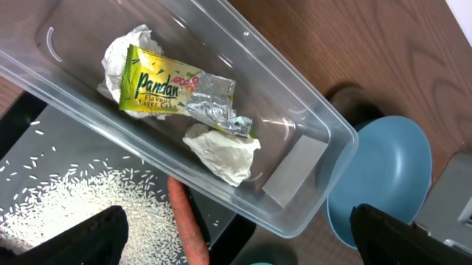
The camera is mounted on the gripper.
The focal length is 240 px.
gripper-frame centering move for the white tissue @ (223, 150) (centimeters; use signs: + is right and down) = [-1.5, 6.0]
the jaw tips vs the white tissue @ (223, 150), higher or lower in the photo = lower
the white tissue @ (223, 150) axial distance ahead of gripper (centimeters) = 15.6
